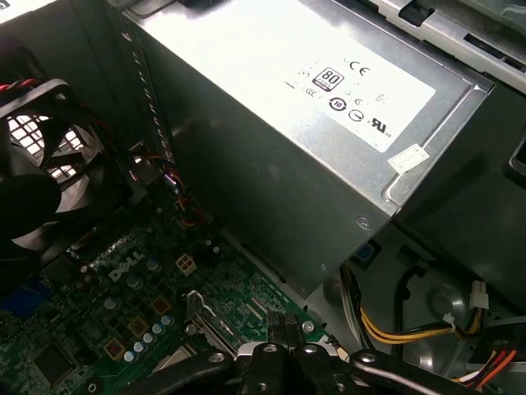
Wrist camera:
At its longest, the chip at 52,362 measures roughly 2.2 cm.
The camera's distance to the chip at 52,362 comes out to 20.0 cm.
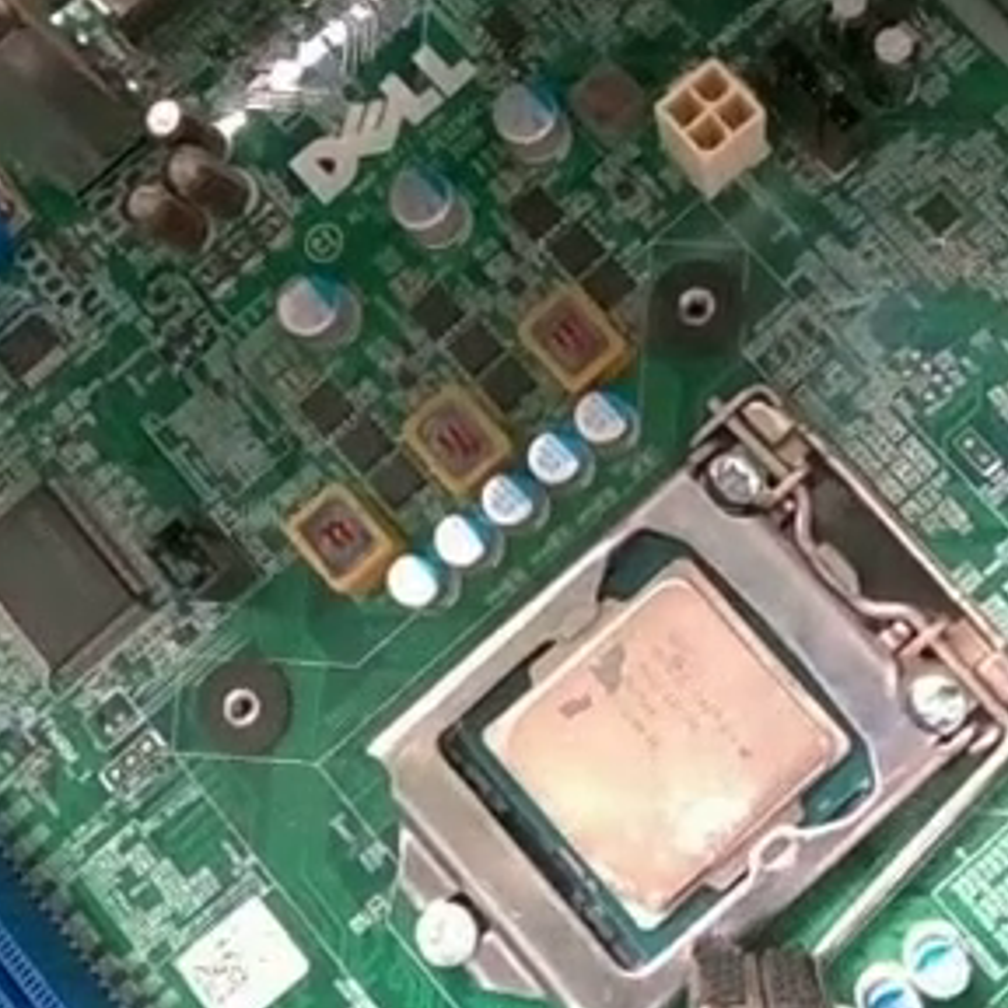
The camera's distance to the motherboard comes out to 16.8 cm.
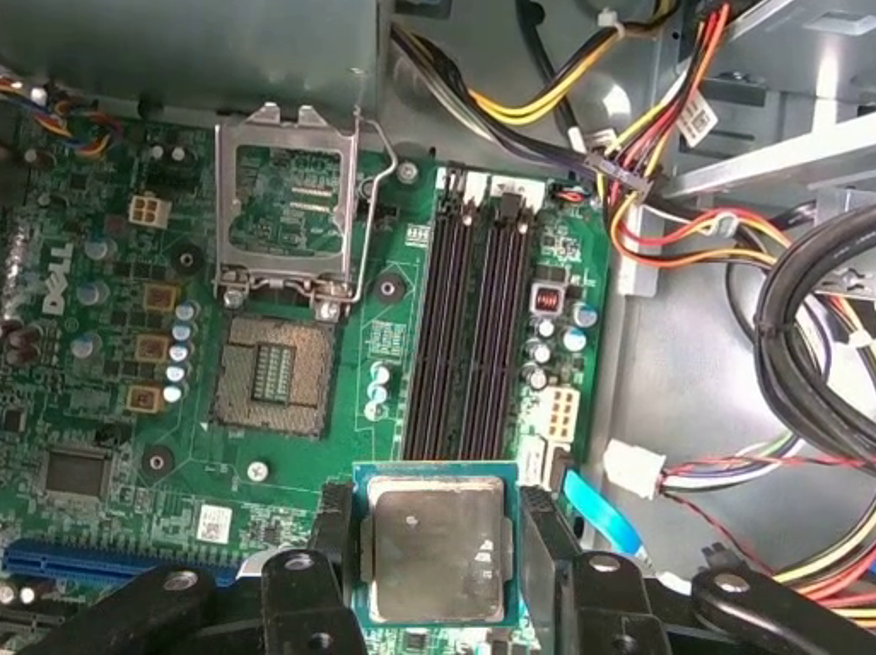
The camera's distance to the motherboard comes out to 24.4 cm.
